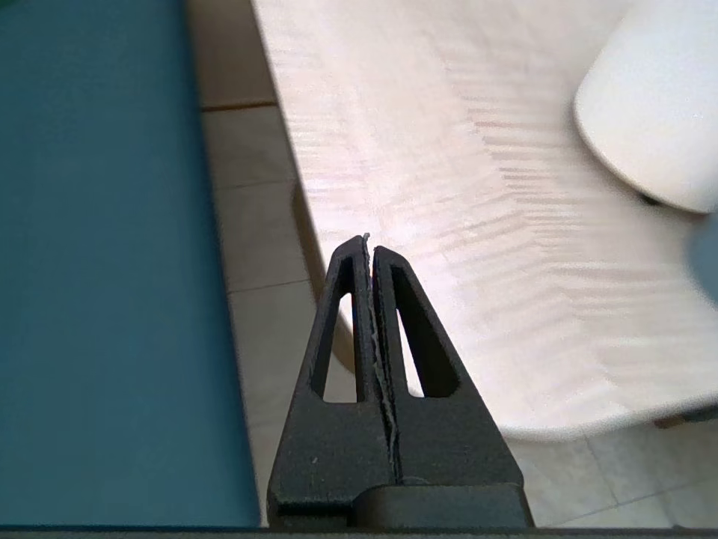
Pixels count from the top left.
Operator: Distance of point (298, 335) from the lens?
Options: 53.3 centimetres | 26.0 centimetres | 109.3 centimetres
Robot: 109.3 centimetres
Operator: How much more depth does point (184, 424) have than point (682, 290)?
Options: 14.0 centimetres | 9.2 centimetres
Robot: 14.0 centimetres
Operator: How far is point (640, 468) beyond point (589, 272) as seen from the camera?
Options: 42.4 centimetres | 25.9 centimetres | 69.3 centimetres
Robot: 69.3 centimetres
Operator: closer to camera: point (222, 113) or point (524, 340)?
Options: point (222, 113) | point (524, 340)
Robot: point (524, 340)
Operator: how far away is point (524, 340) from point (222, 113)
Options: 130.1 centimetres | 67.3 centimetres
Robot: 130.1 centimetres
